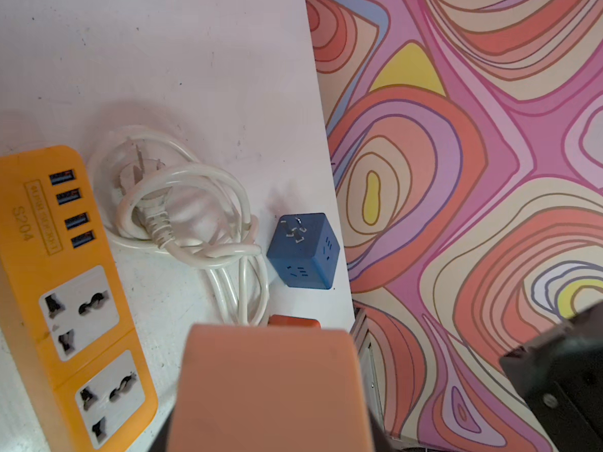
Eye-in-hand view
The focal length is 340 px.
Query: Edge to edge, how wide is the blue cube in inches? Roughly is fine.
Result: 3 inches wide.
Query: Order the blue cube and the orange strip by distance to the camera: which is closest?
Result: Should be the orange strip.
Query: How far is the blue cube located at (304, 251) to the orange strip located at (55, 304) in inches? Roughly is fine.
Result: I'd say 10 inches.
